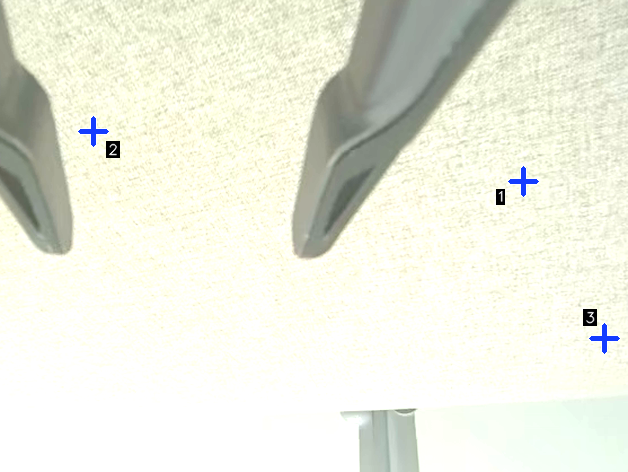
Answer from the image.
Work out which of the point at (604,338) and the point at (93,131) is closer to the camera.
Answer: I'd say the point at (93,131).
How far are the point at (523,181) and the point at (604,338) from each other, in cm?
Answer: I get 12.9 cm.
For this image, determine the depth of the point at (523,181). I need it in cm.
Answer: It's roughly 21.5 cm from the lens.
